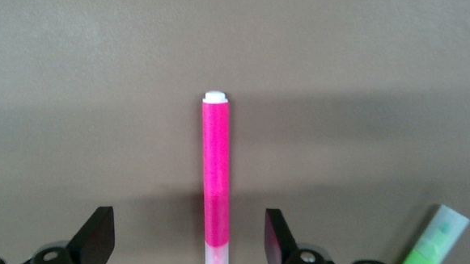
Input: In a vertically flipped version of this photo, is the green pen at (447, 224) on the right or left?
Output: Right.
Input: To set a block down between the green pen at (447, 224) and the magenta pen at (215, 105) in the image, which side of the magenta pen at (215, 105) should it go on, right or left?
Output: Right.
